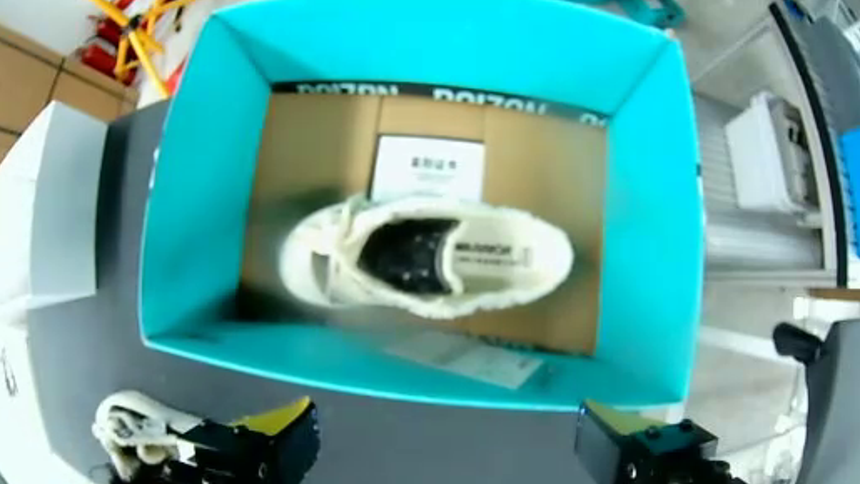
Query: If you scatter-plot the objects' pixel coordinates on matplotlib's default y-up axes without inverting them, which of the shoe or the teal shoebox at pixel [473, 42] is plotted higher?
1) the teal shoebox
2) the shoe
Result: 2
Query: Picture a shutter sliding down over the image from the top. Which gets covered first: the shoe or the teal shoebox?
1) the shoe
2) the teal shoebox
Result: 2
